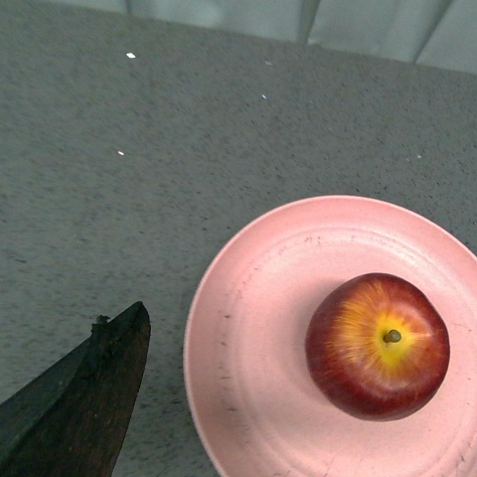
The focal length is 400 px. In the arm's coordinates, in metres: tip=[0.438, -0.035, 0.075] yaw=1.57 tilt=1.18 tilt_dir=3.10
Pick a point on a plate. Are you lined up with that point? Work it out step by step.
Plate: pixel (264, 419)
Going straight down, the gripper lands at: (258, 447)
Error right in the image ≈ 0.004 m
Error up in the image ≈ 0.015 m
Image right, in the arm's axes = (cos(yaw), sin(yaw)) = (cos(1.57), sin(1.57)) = (0.001, 1.000)
Image up, in the arm's axes = (-sin(yaw), cos(yaw)) = (-1.000, 0.001)
Move = error right × image right + error up × image up = 0.004 × (0.001, 1.000) + 0.015 × (-1.000, 0.001) = (-0.015, 0.004) m
New position = tip + move = (0.438, -0.035) + (-0.015, 0.004) = (0.423, -0.031) m
Distance to move = √((-0.015)² + 0.004²) = 0.016 m
Lined up (within 0.02 m)? 0.016 < 0.02, so yes
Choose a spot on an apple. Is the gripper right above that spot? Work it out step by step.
Apple: pixel (377, 338)
Going straight down, the gripper lands at: (258, 447)
Error right in the image ≈ 0.054 m
Error up in the image ≈ 0.038 m
Image right, in the arm's axes = (cos(yaw), sin(yaw)) = (cos(1.57), sin(1.57)) = (0.001, 1.000)
Image up, in the arm's axes = (-sin(yaw), cos(yaw)) = (-1.000, 0.001)
Move = error right × image right + error up × image up = 0.054 × (0.001, 1.000) + 0.038 × (-1.000, 0.001) = (-0.038, 0.054) m
New position = tip + move = (0.438, -0.035) + (-0.038, 0.054) = (0.400, 0.019) m
Distance to move = √((-0.038)² + 0.054²) = 0.066 m
Lined up (within 0.02 m)? 0.066 ≥ 0.02, so no
